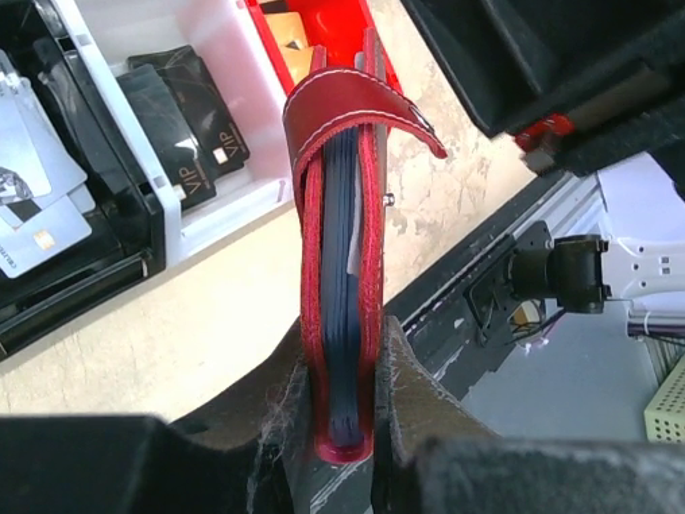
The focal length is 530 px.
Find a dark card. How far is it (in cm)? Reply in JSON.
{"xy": [184, 161], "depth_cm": 38.5}
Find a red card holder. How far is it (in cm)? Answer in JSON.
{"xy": [340, 99], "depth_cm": 12.6}
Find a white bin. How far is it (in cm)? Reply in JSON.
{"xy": [134, 11], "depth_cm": 35.1}
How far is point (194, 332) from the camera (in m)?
0.406
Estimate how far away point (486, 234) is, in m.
0.665
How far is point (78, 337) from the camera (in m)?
0.351
